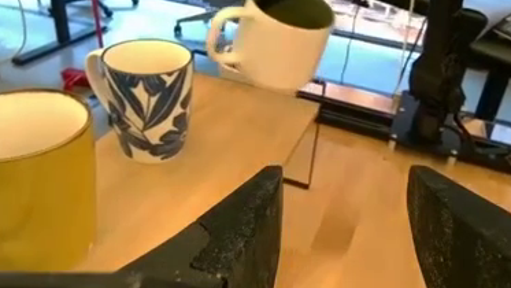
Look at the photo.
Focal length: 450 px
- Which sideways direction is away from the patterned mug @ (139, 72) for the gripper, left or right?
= right
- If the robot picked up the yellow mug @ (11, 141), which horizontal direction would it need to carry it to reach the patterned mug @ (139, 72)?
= right
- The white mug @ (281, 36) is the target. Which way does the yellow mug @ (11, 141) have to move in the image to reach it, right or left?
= right
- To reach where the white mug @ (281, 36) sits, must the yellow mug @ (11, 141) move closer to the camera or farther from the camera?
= farther
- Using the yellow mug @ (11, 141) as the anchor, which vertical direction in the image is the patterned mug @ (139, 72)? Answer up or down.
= up
